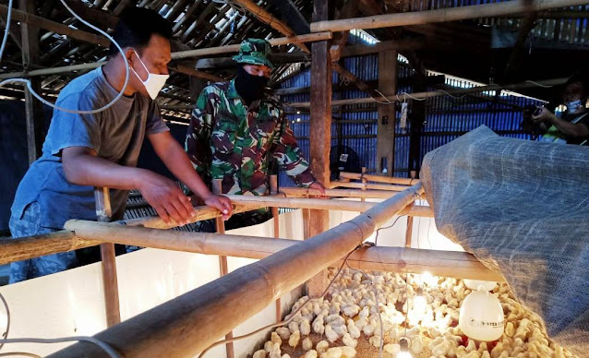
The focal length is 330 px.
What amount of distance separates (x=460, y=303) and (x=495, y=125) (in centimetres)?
730

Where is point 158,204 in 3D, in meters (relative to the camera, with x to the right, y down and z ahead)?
(-0.50, 0.09, 1.20)

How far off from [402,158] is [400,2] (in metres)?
5.78

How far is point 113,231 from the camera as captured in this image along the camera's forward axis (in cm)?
114

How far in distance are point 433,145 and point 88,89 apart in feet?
30.8

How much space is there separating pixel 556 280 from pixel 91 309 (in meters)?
1.65

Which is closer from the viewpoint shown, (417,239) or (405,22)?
(405,22)

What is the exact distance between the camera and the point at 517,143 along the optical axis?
3.69ft

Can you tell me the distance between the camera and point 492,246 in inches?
31.6

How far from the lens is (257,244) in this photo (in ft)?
3.30

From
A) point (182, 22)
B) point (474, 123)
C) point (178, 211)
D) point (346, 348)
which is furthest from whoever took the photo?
point (474, 123)

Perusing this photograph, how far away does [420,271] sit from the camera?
986mm

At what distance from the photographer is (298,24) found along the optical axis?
10.4ft

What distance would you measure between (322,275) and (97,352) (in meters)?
3.13

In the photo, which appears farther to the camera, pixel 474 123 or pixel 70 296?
pixel 474 123

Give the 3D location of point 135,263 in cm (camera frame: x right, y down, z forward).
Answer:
(-80, 43, 165)

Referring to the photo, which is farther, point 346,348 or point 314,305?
point 314,305

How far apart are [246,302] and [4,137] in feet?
26.2

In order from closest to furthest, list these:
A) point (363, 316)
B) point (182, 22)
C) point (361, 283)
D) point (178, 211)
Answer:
point (178, 211), point (363, 316), point (361, 283), point (182, 22)

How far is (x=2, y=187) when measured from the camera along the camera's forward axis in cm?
605

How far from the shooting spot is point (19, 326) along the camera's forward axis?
1.19m

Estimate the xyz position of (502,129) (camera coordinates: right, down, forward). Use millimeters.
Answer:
(5564, -1320, 8727)

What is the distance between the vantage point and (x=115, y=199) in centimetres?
159
